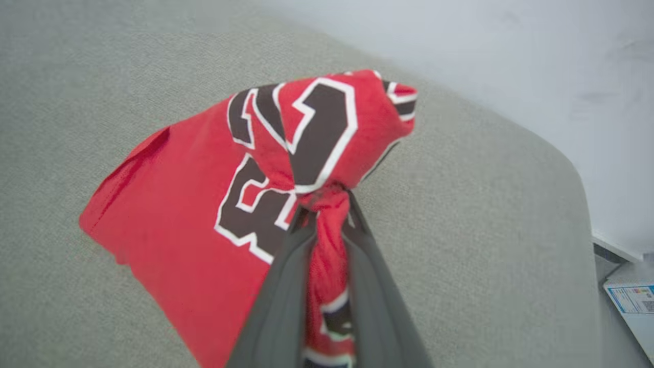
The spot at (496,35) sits 40.6 cm from the camera.
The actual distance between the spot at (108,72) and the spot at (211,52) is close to 10.8 cm.
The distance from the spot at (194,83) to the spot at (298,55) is 12.8 cm.
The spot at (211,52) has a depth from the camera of 29.2 cm.
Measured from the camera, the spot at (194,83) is 26.5 cm away.
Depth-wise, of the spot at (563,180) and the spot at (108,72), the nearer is the spot at (108,72).
